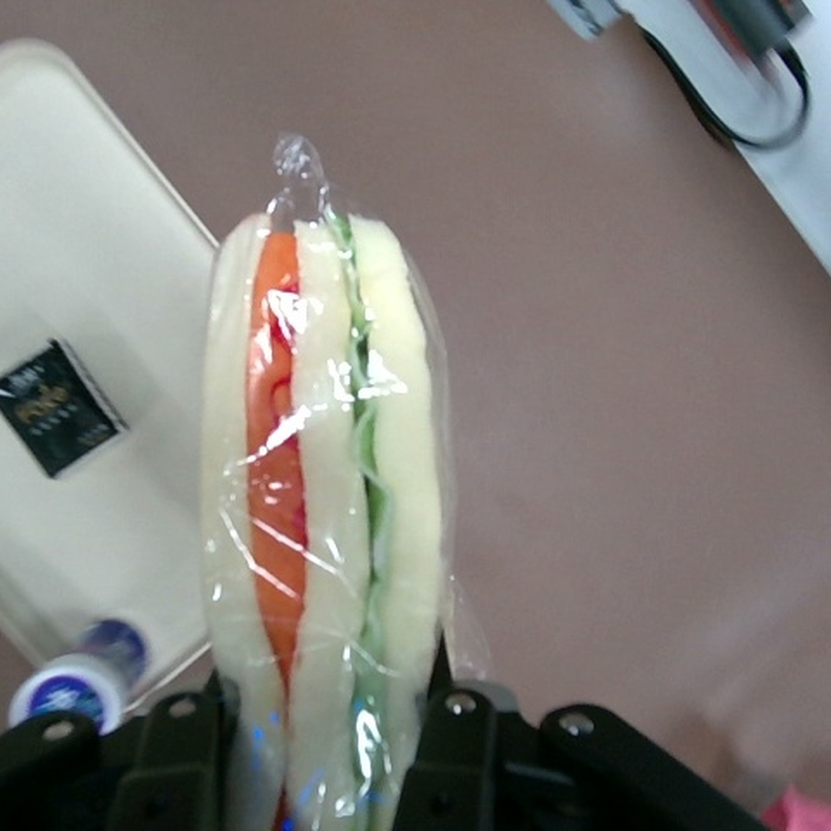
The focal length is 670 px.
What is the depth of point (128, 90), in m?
0.436
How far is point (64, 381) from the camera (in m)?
0.411
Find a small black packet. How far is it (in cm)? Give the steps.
Pixel: (45, 397)
Endpoints: (23, 364), (88, 453)
Size in pixels = √((88 - 23)² + (453 - 364)²) = 110 px
Actual size ≈ 6.8 cm
Distance from the camera = focal length × actual size / size in pixels = 670 × 6.8 / 110 = 41.4 cm
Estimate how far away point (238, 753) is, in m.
0.112
